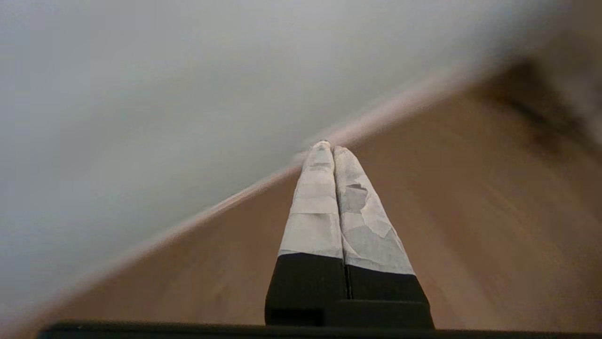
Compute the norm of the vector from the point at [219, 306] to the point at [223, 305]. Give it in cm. 1.3
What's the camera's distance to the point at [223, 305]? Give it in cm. 89.8
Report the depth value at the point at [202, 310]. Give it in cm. 89.0
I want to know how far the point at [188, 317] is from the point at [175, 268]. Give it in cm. 14.8
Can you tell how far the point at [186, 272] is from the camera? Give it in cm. 92.2
